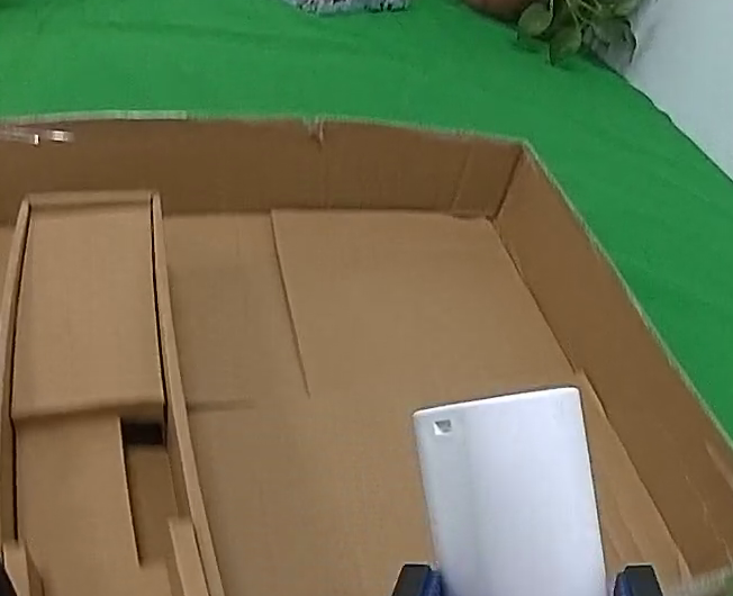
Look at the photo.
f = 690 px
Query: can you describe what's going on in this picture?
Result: a gripper at the bottom of the view has a smooth white object between its dark fingers, over a shallow open cardboard box. the box has a raised cardboard section on the left and is otherwise mostly empty. it sits on a green surface, with some plant leaves near the top right.
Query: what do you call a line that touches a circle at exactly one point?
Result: it's called a tangent.
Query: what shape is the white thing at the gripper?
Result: it's roughly a rectangular block with slightly rounded edges.
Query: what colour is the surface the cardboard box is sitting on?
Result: a green cloth-like surface
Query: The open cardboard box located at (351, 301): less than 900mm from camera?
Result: yes
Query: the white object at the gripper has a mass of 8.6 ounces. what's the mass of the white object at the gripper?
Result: 8.6 ounces
